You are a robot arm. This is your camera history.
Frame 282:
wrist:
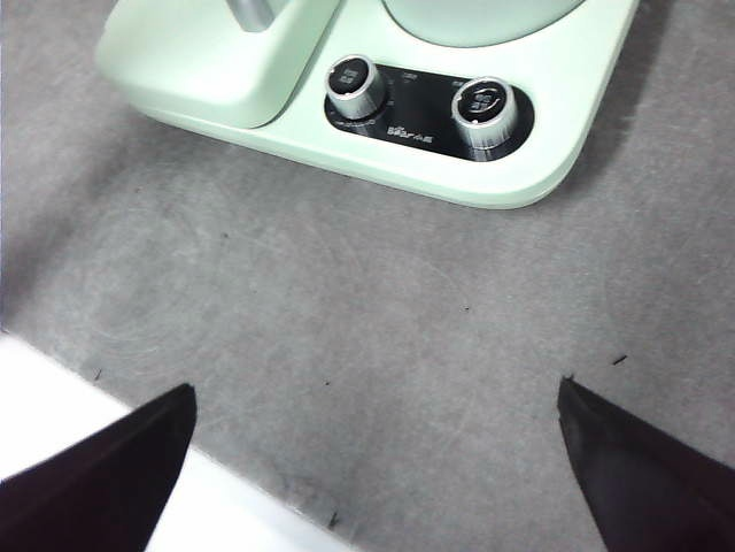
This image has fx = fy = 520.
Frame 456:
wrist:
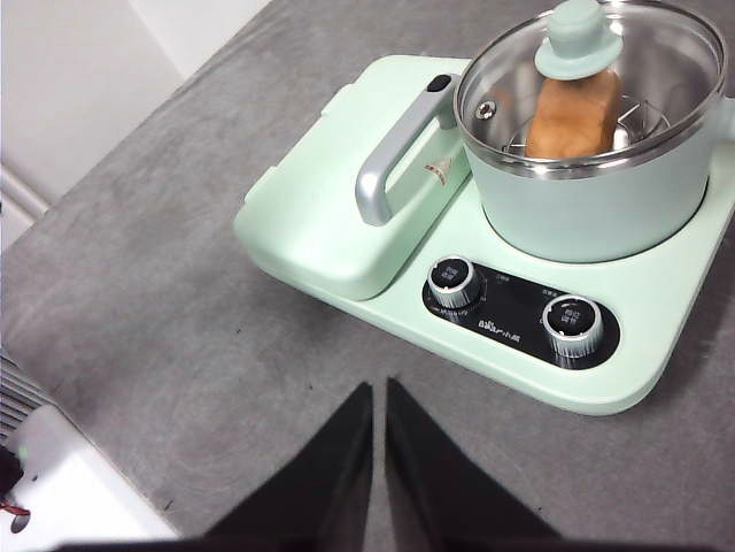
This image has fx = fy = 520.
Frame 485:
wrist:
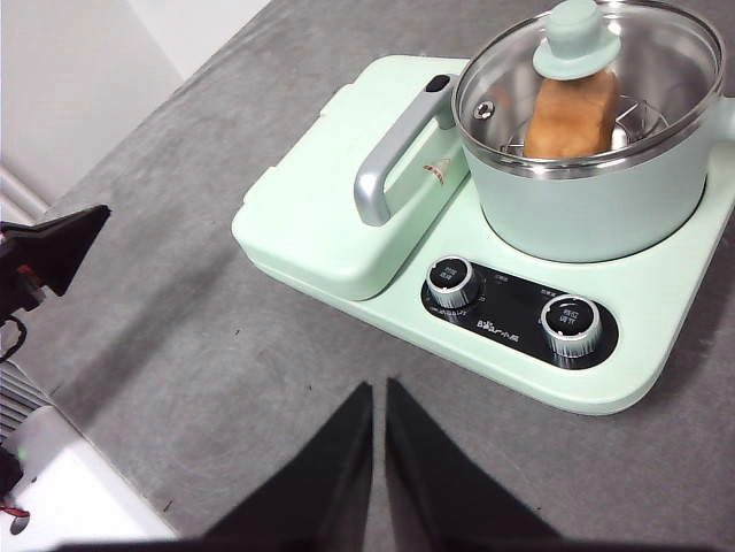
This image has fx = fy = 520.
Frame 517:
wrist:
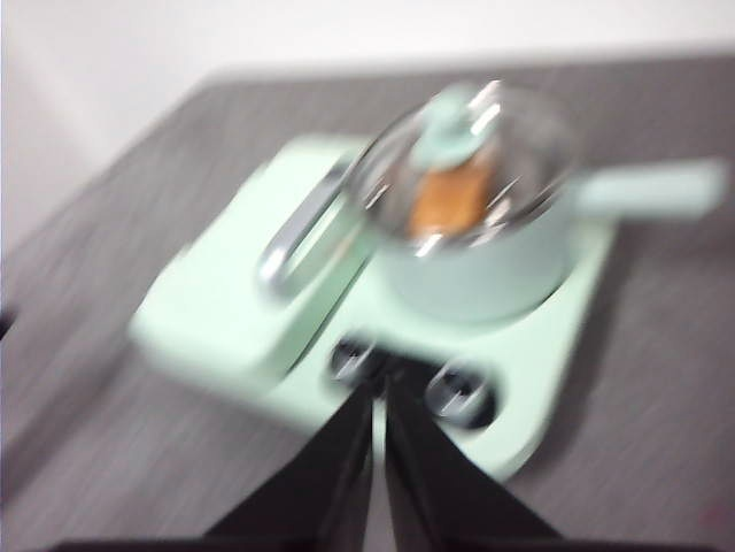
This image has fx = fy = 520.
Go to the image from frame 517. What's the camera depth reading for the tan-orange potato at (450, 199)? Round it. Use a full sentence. The tan-orange potato at (450, 199) appears at a camera distance of 36cm.
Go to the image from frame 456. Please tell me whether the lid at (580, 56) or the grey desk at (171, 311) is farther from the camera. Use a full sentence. Ranking the lid at (580, 56) and the grey desk at (171, 311) by depth, the farther comes out as the grey desk.
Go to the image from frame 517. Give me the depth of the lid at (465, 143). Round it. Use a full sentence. The camera's distance to the lid at (465, 143) comes out to 34cm.
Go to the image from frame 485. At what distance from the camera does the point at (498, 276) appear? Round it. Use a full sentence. From the look of it, the point at (498, 276) is 36cm from the camera.
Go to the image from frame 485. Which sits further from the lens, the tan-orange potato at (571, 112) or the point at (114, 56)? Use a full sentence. Depth comparison of the point at (114, 56) and the tan-orange potato at (571, 112): the farther is the point at (114, 56).
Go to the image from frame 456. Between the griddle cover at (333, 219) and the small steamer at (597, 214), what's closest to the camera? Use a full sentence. Of the two, the griddle cover at (333, 219) and the small steamer at (597, 214), the one nearest the camera is the small steamer.
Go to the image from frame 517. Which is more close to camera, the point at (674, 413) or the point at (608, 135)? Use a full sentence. Of the point at (674, 413) and the point at (608, 135), the lower depth value goes to the point at (674, 413).
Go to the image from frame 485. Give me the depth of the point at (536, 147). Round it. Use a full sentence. The distance from the camera to the point at (536, 147) is 32cm.
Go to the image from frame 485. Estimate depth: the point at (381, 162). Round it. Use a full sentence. From the look of it, the point at (381, 162) is 38cm from the camera.
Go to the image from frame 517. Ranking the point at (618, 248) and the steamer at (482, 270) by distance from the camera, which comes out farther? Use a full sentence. Out of the point at (618, 248) and the steamer at (482, 270), the one further from the camera is the point at (618, 248).
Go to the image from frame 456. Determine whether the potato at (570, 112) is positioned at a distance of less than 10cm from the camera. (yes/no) no
